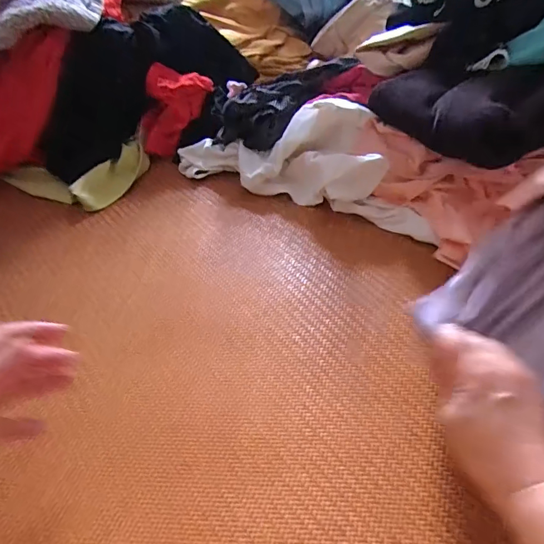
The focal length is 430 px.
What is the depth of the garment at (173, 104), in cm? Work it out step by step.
Edge pixels: (164, 65), (164, 157)
True size ~ 14.0 cm
Size in the image = 157 - 65 = 92 px
Distance from the camera = focal length * true size / size in the image = 430 * 14.0 / 92 = 65.4 cm
